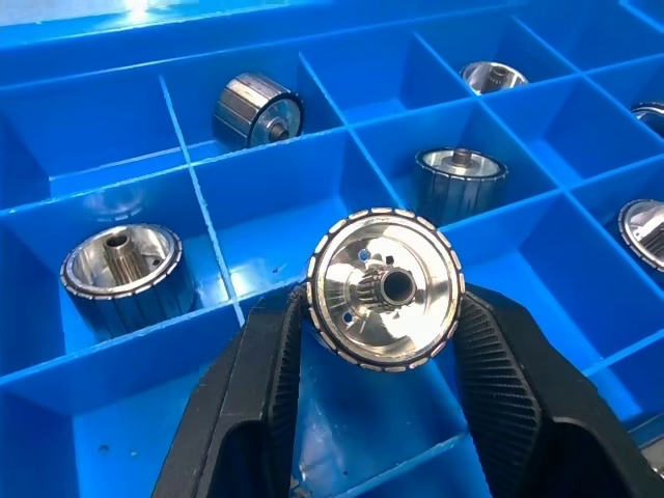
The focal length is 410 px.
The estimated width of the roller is 3 cm.
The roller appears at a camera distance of 9 cm.
